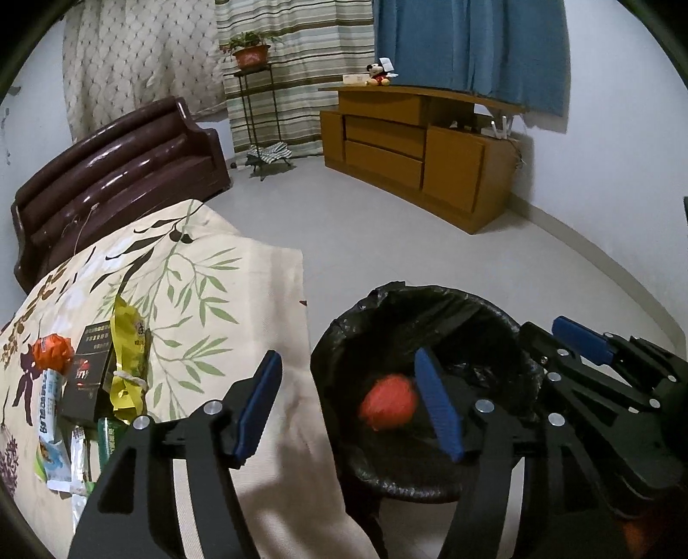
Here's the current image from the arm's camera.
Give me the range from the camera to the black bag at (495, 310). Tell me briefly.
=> Around 28.2 centimetres.
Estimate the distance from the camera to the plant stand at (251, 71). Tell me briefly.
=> 140.1 centimetres, roughly.
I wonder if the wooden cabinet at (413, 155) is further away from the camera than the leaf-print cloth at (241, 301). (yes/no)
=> Yes
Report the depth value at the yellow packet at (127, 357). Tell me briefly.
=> The yellow packet at (127, 357) sits about 12.6 centimetres away.
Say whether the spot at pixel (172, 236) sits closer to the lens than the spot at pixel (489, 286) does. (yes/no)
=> Yes
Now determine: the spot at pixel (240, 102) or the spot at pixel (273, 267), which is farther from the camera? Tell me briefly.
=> The farther one is the spot at pixel (240, 102).
